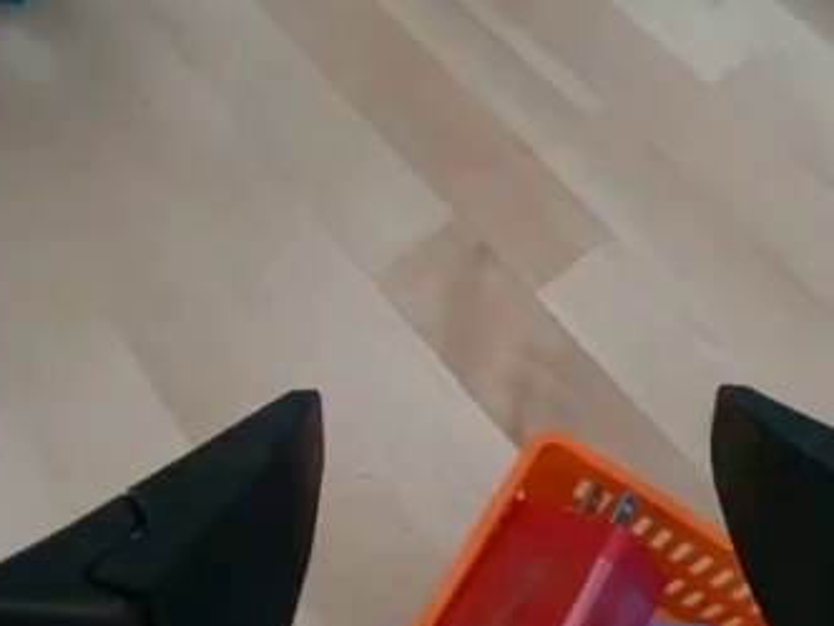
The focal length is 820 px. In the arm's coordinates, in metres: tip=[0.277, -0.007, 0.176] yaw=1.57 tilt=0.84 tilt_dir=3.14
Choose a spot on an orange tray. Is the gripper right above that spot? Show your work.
Orange tray: at (561, 476)
Where the gripper would land: (485, 576)
Offset right in the image: about 0.025 m
Offset up in the image: about 0.031 m
Image right, in the arm's axes = (cos(yaw), sin(yaw)) = (cos(1.57), sin(1.57)) = (0.001, 1.000)
Image up, in the arm's axes = (-sin(yaw), cos(yaw)) = (-1.000, 0.001)
Move = offset right * image right + offset up * image up = 0.025 * (0.001, 1.000) + 0.031 * (-1.000, 0.001) = (-0.031, 0.025) m
Goal = tip + move = (0.277, -0.007) + (-0.031, 0.025) = (0.246, 0.018) m
Distance to move = sqrt((-0.031)^2 + 0.025^2) = 0.040 m
Lined up (within 0.02 m)? 0.040 >= 0.02, so no
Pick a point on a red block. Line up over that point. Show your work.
Red block: at (548, 614)
Where the gripper would land: (485, 576)
Offset right in the image: about 0.015 m
Offset up in the image: about -0.012 m
Image right, in the arm's axes = (cos(yaw), sin(yaw)) = (cos(1.57), sin(1.57)) = (0.001, 1.000)
Image up, in the arm's axes = (-sin(yaw), cos(yaw)) = (-1.000, 0.001)
Move = offset right * image right + offset up * image up = 0.015 * (0.001, 1.000) + (-0.012) * (-1.000, 0.001) = (0.012, 0.015) m
Goal = tip + move = (0.277, -0.007) + (0.012, 0.015) = (0.289, 0.008) m
Distance to move = sqrt(0.012^2 + 0.015^2) = 0.019 m
Lined up before the move (within 0.02 m)? 0.019 < 0.02, so yes
